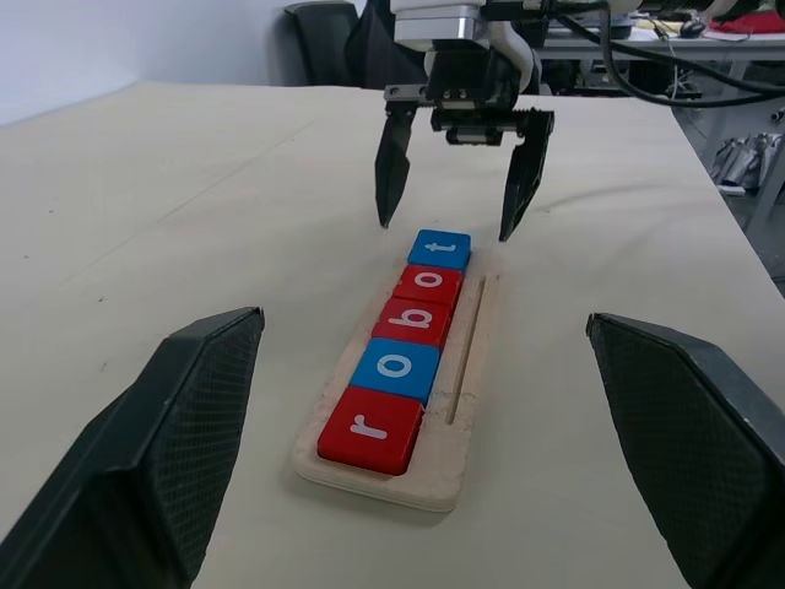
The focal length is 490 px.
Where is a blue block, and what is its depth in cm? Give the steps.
Pixel: (394, 367)
Endpoints: (361, 356), (433, 377)
Size in pixels = sqrt((433 - 361)**2 + (377 - 356)**2) = 75 px
Physical size ~ 3.0 cm
Distance = focal length * physical size / size in pixels = 490 * 3.0 / 75 = 19.6 cm
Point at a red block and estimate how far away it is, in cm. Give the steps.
Pixel: (372, 428)
Endpoints: (328, 418), (414, 440)
Size in pixels = sqrt((414 - 328)**2 + (440 - 418)**2) = 89 px
Physical size ~ 3.1 cm
Distance = focal length * physical size / size in pixels = 490 * 3.1 / 89 = 17.1 cm
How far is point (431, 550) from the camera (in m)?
0.143
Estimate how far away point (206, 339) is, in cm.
7.5
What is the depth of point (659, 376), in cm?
7.7
